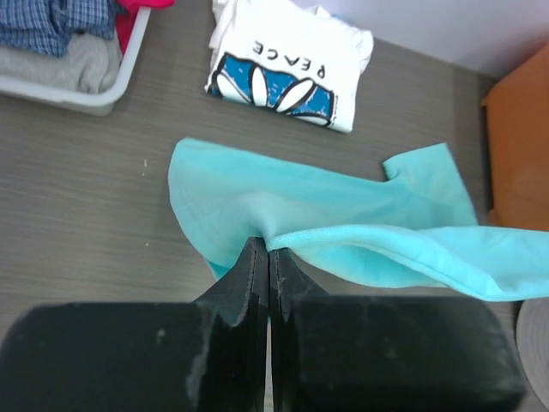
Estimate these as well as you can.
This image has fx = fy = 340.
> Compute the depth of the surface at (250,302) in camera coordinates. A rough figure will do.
~8 cm
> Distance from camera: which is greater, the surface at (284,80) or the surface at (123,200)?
The surface at (284,80)
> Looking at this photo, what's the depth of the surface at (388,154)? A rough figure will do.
~61 cm
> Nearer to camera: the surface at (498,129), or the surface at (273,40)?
The surface at (273,40)
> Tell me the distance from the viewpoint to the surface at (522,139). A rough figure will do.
~58 cm
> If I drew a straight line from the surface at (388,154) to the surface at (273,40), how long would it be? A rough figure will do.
~28 cm
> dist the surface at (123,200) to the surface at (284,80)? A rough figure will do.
~31 cm
